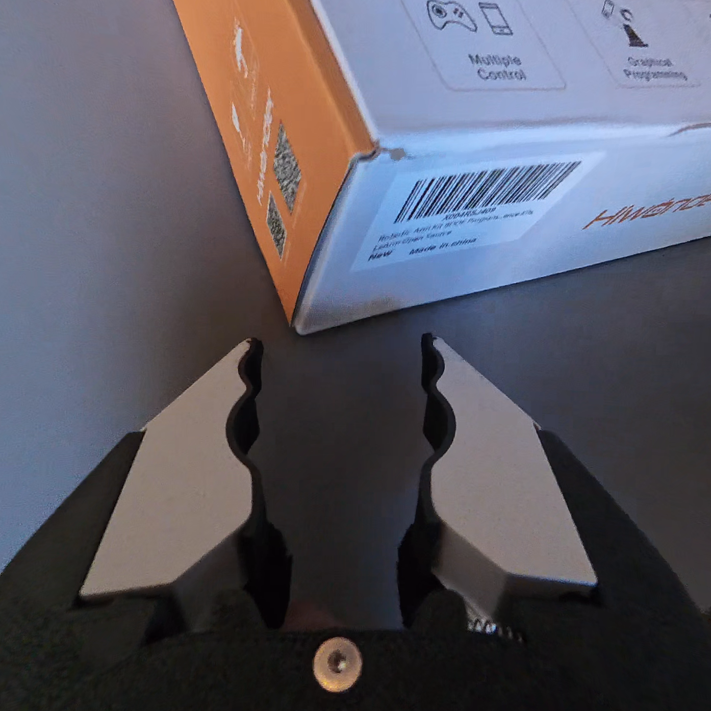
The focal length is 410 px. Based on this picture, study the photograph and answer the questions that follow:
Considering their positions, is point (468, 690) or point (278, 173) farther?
point (278, 173)

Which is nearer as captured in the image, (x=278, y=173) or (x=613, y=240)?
(x=278, y=173)

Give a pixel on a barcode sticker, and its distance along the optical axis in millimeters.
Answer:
[472, 208], 118 millimeters

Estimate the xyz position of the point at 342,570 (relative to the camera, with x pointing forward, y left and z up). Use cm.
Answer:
(13.7, 0.4, -7.4)

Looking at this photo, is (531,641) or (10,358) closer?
(531,641)

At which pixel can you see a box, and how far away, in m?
[467, 112], 0.095 m

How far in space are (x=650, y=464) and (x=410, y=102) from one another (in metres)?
0.193

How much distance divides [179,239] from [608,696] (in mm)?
171

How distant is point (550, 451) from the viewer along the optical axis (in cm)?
8.7

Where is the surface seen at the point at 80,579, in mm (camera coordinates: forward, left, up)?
(60, 42, -34)

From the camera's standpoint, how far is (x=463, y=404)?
0.100 m

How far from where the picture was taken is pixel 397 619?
137 mm

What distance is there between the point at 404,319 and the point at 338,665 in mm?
141

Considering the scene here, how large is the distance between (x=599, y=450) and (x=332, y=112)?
17.7 centimetres

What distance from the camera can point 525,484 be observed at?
78 mm

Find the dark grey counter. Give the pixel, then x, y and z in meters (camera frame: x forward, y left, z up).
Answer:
(17, 261), at (0.138, 0.114, 0.031)

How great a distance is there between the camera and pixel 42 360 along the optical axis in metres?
0.131

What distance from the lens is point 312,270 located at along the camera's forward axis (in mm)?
121

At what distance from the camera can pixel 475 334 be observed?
0.186 m

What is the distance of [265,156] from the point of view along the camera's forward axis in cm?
12.9
